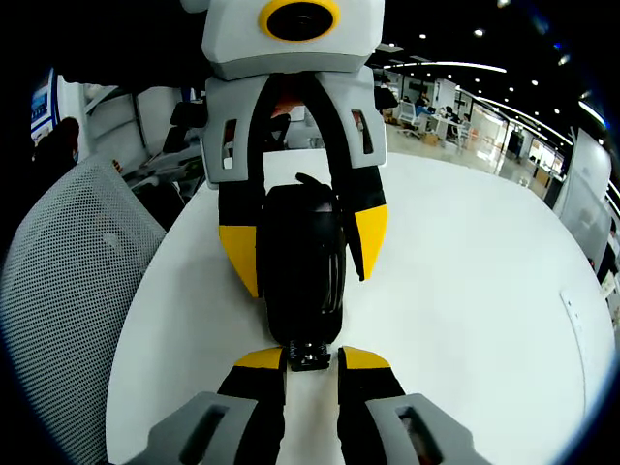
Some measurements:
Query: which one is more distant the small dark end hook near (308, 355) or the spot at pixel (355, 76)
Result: the small dark end hook near (308, 355)
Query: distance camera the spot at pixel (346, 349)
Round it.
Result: about 10 cm
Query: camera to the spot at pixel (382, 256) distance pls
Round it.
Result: about 19 cm
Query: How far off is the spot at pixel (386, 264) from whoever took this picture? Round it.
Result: about 18 cm
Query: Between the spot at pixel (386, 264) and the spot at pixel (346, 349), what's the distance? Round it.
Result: about 11 cm
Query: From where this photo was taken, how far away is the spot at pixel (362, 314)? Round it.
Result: about 15 cm
